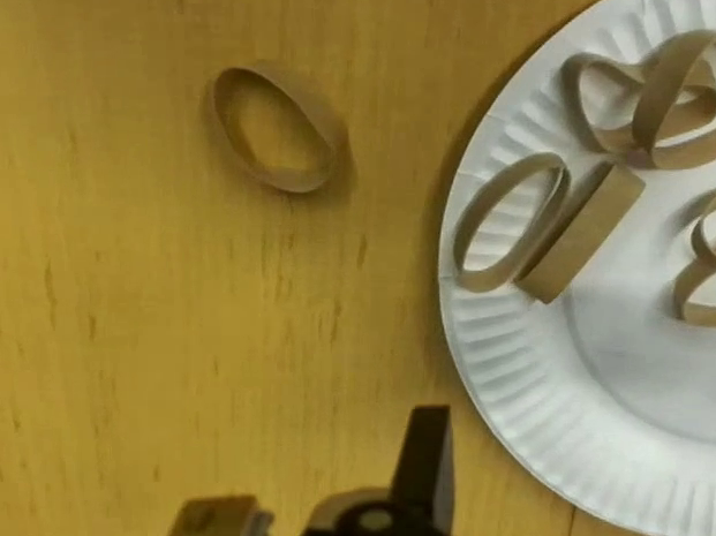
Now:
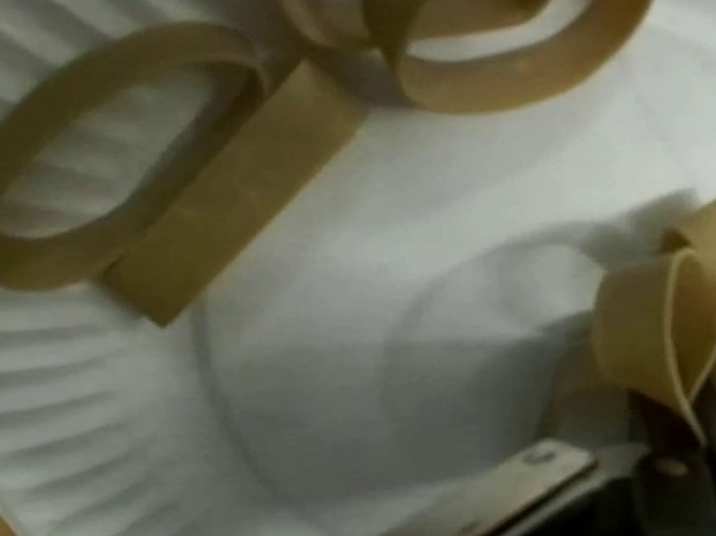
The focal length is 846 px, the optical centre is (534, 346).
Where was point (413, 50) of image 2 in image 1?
[658, 144]
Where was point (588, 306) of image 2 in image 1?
out of view
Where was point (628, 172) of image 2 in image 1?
out of view
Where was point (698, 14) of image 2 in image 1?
out of view
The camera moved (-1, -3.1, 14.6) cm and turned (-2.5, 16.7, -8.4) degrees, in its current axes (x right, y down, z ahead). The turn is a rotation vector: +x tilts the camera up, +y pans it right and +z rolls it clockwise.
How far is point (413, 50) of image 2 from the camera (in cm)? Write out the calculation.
Same point in image 1: (658, 144)
Lens distortion: small
Corrected for the turn = (658, 144) rotated by (2.5, -16.7, 8.4) degrees = (442, 108)
Parallax in y = 108 - 50 = 58 px
Pixels from centre = 108 - 346 = -238 px
Depth = (focal length · move down - pixels from centre · move ahead) / parallax = (846 · (-3.1) - (-238) · 14.6) / 58 = (-2622.6 - (-3474.8)) / 58 = 852.2 / 58 = 14.7 cm
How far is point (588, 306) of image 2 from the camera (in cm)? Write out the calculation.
Same point in image 1: out of view, so can't triangulate
Depth ≈ 17.2 cm
